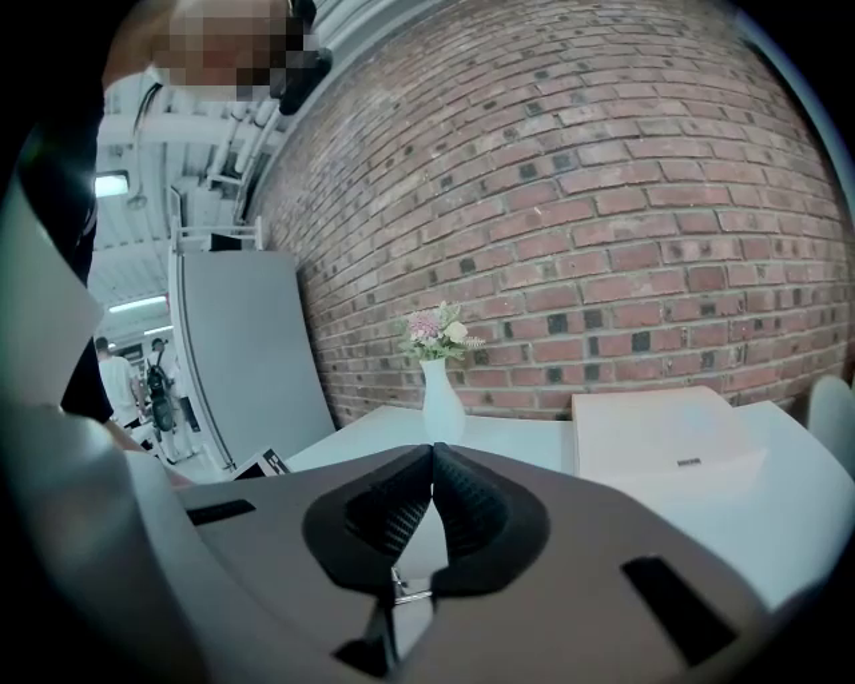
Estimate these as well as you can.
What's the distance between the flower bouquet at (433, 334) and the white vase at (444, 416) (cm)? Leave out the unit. 19.4
